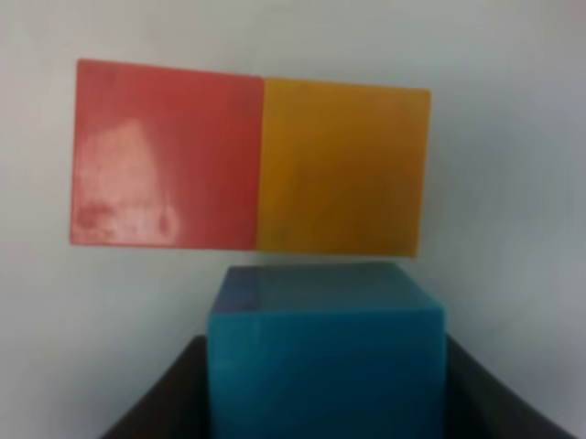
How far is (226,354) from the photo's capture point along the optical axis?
4.00 inches

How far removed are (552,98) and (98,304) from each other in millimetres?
154

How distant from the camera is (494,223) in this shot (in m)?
0.178

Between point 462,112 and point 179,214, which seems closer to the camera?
point 179,214

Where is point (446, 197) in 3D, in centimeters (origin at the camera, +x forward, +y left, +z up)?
(17.5, -4.9, 0.8)

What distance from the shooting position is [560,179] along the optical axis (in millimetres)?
179

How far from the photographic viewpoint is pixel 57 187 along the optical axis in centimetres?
15.8

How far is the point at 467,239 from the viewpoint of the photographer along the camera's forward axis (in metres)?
0.177

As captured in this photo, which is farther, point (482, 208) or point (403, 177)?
point (482, 208)

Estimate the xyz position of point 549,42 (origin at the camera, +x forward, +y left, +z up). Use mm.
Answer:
(175, -81, 57)

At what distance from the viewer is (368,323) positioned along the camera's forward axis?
0.103 meters

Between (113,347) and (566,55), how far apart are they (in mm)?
166

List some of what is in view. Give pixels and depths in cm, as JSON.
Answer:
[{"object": "orange cube", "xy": [343, 169], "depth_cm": 12.7}, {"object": "cyan-blue cube", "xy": [326, 351], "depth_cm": 10.3}]

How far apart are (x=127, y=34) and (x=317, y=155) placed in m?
0.072

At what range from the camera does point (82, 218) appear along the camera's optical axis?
122 millimetres

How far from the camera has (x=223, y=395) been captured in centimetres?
10.2

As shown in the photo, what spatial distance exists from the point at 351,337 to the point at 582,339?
119 millimetres

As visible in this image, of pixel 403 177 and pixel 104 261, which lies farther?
pixel 104 261
